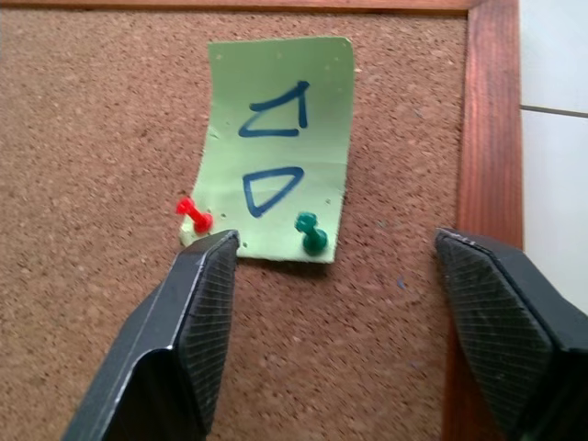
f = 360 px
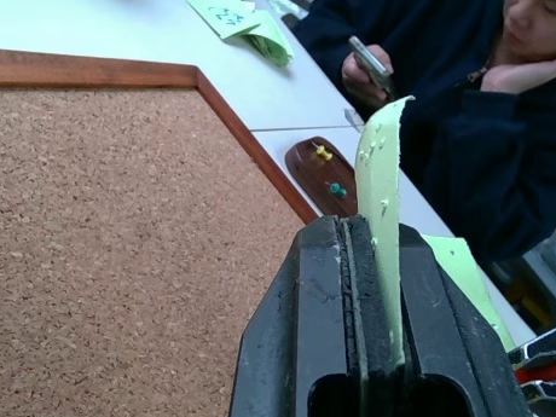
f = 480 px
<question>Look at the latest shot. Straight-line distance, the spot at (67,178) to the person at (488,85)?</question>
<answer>Taking depth into account, the spot at (67,178) and the person at (488,85) are 67.7 centimetres apart.</answer>
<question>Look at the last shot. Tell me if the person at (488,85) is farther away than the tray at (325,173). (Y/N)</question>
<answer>Y</answer>
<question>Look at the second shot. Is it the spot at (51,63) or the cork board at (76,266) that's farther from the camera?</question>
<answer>For the spot at (51,63) versus the cork board at (76,266), the deeper object is the spot at (51,63).</answer>
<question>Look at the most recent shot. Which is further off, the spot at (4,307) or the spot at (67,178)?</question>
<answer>Out of the spot at (4,307) and the spot at (67,178), the one further from the camera is the spot at (67,178).</answer>
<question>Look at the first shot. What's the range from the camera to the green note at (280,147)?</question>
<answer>From where the picture was taken, the green note at (280,147) is about 12.4 centimetres away.</answer>
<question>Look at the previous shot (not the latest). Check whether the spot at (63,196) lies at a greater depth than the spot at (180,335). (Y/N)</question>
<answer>Y</answer>
